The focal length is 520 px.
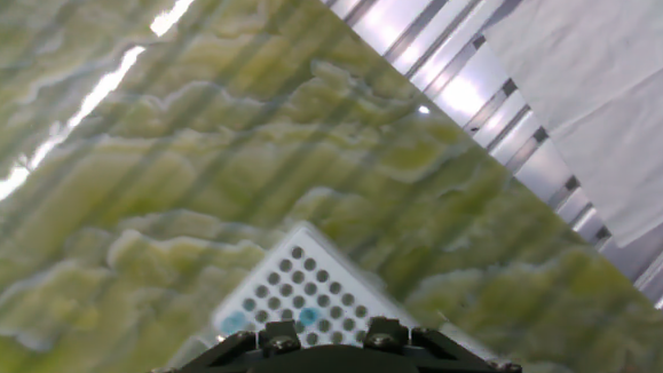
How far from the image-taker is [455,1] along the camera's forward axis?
1.244 feet

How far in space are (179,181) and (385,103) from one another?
6.29 inches

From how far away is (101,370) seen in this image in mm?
371

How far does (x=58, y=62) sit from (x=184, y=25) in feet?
0.314

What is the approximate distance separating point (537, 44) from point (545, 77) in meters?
0.025

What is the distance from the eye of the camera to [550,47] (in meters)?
0.375

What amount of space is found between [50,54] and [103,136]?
7.3cm

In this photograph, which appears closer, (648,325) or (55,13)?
(648,325)

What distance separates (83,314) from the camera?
0.374 m

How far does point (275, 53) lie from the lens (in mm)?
380

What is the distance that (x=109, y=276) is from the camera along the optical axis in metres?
0.375

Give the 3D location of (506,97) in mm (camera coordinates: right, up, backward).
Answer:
(127, 64, -374)

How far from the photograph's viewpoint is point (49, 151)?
14.99 inches

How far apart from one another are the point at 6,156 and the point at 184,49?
0.493ft

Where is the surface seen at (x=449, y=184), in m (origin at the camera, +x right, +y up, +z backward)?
(0.085, 0.001, -0.371)

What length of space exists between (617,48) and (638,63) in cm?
1.8

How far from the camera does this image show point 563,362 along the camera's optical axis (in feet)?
1.189

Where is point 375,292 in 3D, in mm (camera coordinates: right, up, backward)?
(27, -65, -320)

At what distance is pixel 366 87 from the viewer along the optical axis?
14.83 inches
